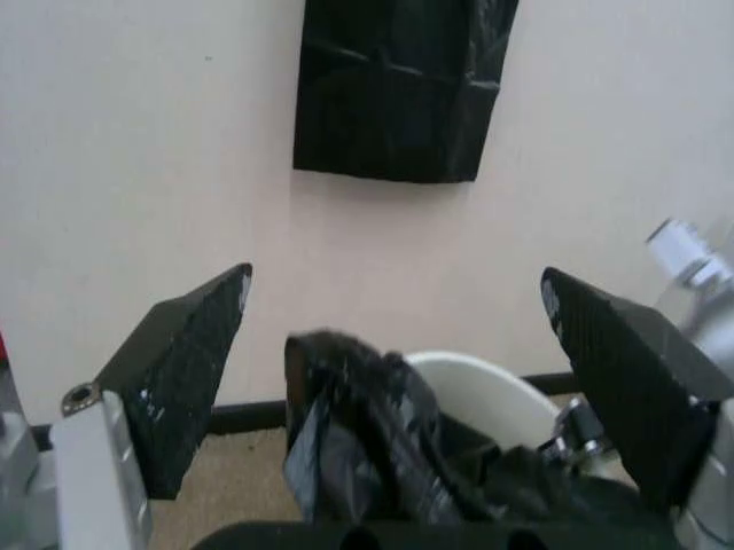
Estimate how far from the lens the point at (153, 215) is.
A: 0.274m B: 0.510m
B
Could you check which is nearer to the camera, the point at (227, 64) or the point at (163, 293)?
A: the point at (163, 293) B: the point at (227, 64)
B
What is the depth value of the point at (707, 502)?
A: 0.073m B: 0.125m
A
From the camera's point of view, is the point at (650, 78) or the point at (56, 276) farther away?
A: the point at (56, 276) B: the point at (650, 78)
B
I'd like the distance from the camera to the point at (62, 300).
A: 0.353m B: 0.521m
B
Give an estimate of the distance between the point at (62, 300) and the point at (707, 502).
A: 3.184m B: 1.459m C: 0.669m D: 0.306m
C
